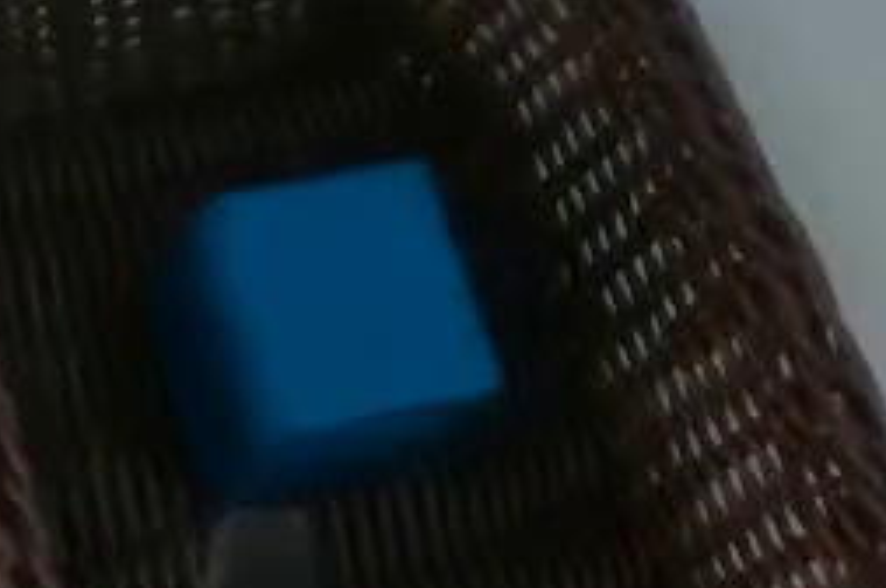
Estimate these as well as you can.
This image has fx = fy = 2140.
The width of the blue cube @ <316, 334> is 65 millimetres.
